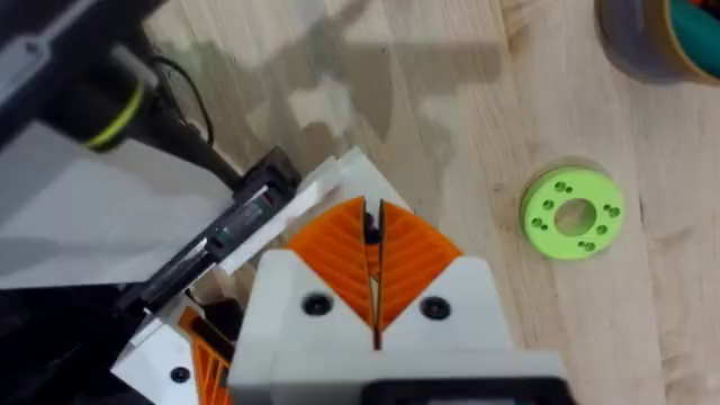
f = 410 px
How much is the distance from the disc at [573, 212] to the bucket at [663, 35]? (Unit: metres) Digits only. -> 0.177
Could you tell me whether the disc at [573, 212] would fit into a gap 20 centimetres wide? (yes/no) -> Yes.
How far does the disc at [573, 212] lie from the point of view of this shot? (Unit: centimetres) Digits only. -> 39.0
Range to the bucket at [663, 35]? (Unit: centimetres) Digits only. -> 25.7
